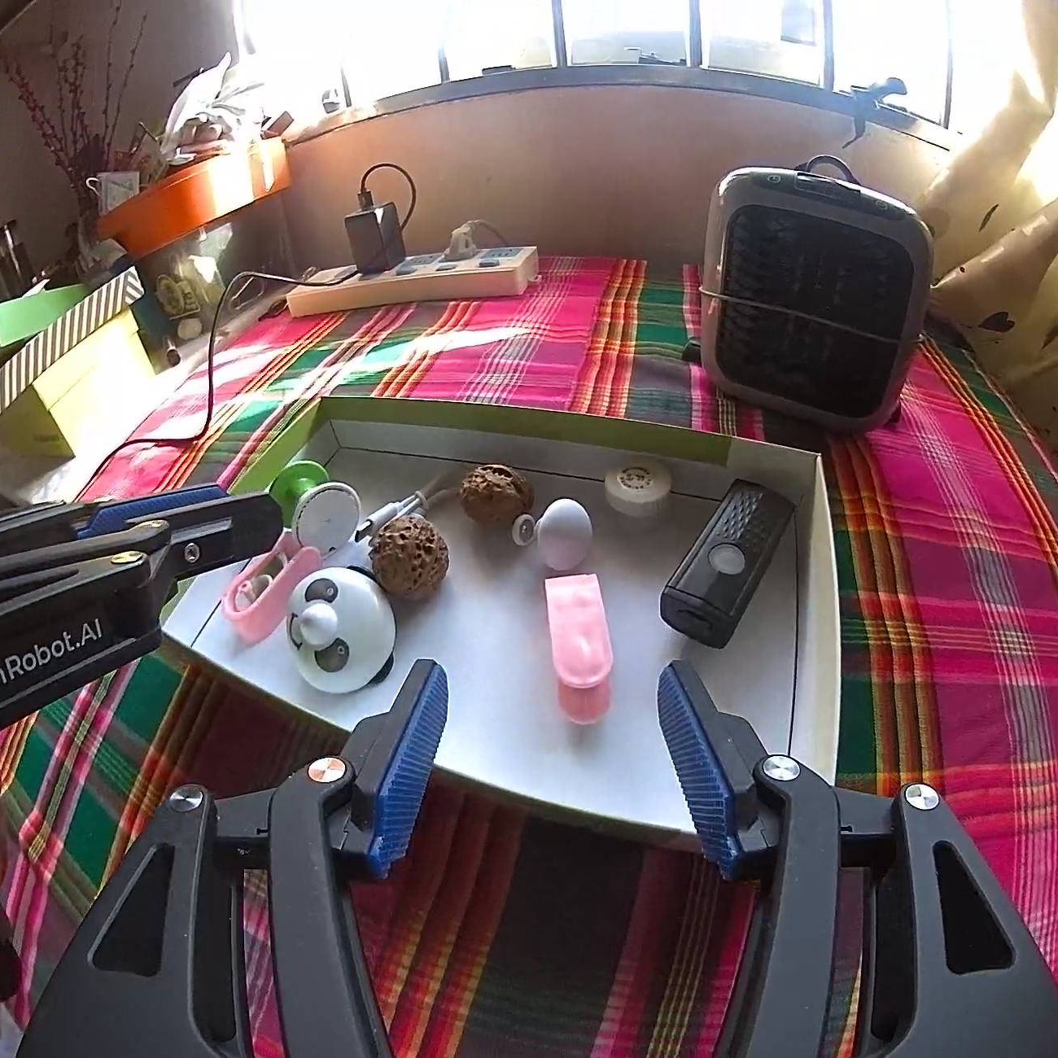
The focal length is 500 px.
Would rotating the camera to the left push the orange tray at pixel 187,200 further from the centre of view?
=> no
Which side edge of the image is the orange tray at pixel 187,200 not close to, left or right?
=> right
